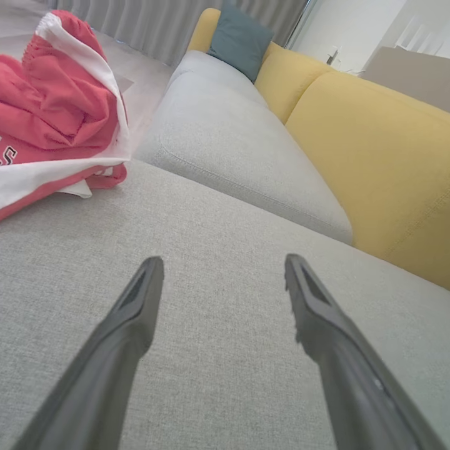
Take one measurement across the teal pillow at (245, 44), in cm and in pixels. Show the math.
Actual size ≈ 43.3 cm
Edges: (217, 26), (263, 56)
Size in pixels = √((263 - 217)² + (56 - 26)²) = 55 px
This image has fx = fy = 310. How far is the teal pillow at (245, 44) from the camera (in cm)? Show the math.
Distance from the camera = focal length · actual size / size in pixels = 310 · 43.3 / 55 = 244.1 cm
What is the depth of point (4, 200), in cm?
23.4
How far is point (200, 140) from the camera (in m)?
0.687
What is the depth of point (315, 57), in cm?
237.3
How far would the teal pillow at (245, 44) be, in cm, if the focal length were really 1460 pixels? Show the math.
Distance from the camera = focal length · actual size / size in pixels = 1460 · 43.3 / 55 = 1149.4 cm
